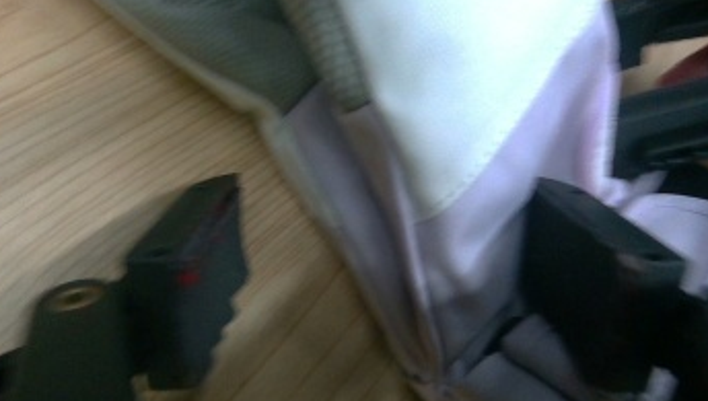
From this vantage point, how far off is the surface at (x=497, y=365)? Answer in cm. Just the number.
8.9

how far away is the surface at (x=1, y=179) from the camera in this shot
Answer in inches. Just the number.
3.6

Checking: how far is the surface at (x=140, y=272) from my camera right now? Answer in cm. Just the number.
6.5

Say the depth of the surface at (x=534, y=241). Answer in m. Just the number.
0.092

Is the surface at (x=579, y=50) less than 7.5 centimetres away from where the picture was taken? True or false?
false

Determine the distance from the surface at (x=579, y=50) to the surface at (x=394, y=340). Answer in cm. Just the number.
8.4

